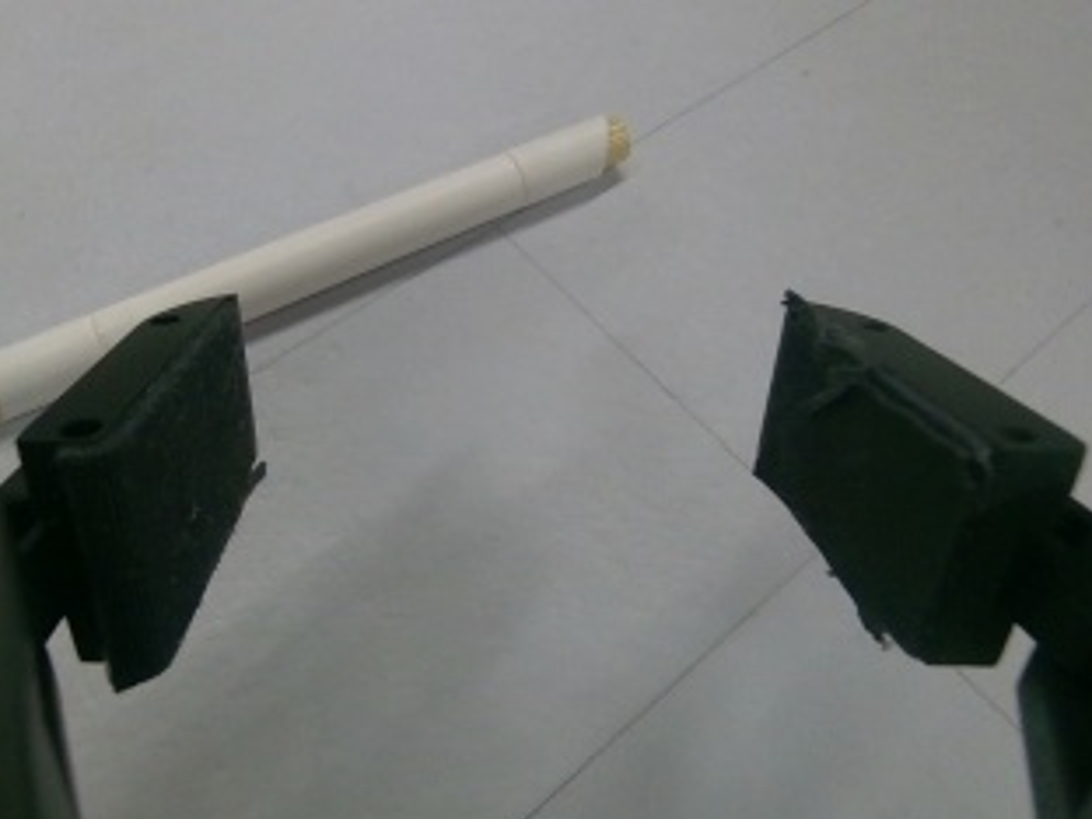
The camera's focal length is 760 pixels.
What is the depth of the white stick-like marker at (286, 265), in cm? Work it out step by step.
Actual size ≈ 1.2 cm
Endpoints: (278, 243), (300, 299)
Size in the image = √((300 - 278)² + (299 - 243)²) = 60 px
Depth = focal length × actual size / size in the image = 760 × 1.2 / 60 = 15.2 cm
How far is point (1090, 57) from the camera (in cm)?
19.4
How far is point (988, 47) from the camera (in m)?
0.20
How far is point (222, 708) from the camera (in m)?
0.12
